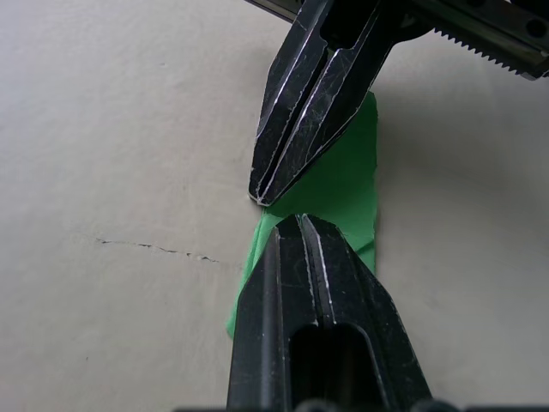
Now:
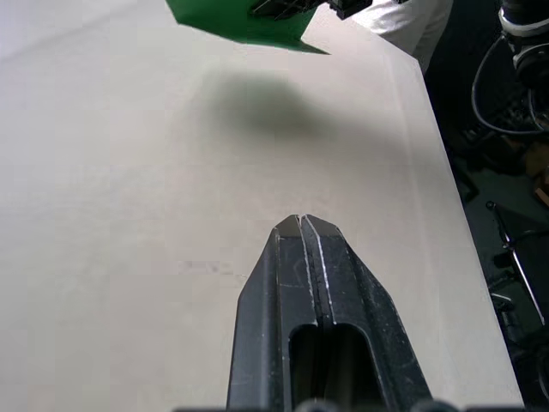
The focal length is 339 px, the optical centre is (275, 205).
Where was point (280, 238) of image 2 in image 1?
on the gripper
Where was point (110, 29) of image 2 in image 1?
out of view
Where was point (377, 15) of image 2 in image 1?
out of view
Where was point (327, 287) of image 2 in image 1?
on the gripper
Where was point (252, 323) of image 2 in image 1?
on the gripper
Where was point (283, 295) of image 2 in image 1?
on the gripper
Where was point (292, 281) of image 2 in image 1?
on the gripper
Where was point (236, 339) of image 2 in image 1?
on the gripper
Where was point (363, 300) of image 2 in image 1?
on the gripper
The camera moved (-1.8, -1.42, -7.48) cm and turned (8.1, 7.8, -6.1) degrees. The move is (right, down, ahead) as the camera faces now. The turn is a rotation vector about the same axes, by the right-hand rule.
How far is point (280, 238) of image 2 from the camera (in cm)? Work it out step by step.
Match in image 1: it moves with the camera, so can't triangulate
Depth by eye ≈ 7.6 cm
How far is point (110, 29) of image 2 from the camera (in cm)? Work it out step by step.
Match in image 1: out of view, so can't triangulate
Depth by eye ≈ 23.4 cm
